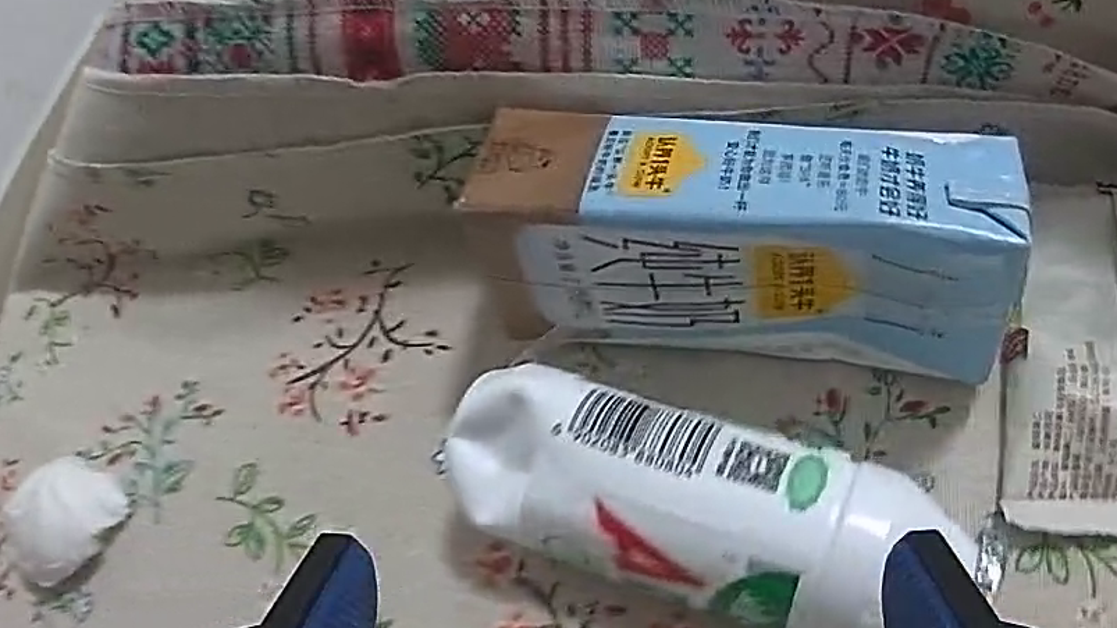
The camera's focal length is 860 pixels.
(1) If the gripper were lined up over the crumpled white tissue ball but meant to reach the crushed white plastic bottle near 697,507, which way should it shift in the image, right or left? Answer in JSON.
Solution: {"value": "right"}
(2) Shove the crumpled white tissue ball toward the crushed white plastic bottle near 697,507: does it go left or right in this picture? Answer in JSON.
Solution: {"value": "right"}
